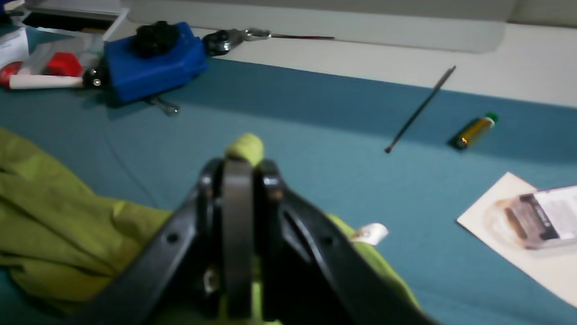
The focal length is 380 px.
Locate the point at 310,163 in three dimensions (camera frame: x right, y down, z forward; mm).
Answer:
(22, 2, 413)

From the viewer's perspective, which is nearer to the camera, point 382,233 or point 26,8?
point 382,233

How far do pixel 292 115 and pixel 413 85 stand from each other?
14.6 cm

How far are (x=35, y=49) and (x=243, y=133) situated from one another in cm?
39.4

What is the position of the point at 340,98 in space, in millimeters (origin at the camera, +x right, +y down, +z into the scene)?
(60, -74, 468)

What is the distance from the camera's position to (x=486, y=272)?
33.7cm

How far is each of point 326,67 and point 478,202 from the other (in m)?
0.240

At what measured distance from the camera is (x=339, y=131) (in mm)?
438

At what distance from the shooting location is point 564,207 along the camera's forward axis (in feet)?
1.143

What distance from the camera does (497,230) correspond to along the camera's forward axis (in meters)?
0.356

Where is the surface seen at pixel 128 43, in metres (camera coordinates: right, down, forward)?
(-0.211, -0.155, 0.495)

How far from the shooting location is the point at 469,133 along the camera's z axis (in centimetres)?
41.4

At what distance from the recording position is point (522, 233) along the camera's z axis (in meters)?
0.354

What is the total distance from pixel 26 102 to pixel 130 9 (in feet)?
0.730

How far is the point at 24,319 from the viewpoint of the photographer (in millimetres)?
327

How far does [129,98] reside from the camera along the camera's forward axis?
0.472 m

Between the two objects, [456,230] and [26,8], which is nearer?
[456,230]

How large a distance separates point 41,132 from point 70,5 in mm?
277

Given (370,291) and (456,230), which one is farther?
(456,230)

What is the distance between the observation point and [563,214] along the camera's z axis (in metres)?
0.344

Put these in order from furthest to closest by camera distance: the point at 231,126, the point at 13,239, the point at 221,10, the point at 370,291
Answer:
the point at 221,10, the point at 231,126, the point at 13,239, the point at 370,291

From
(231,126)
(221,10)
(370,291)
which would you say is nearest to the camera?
(370,291)

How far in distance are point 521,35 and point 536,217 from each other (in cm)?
27.4
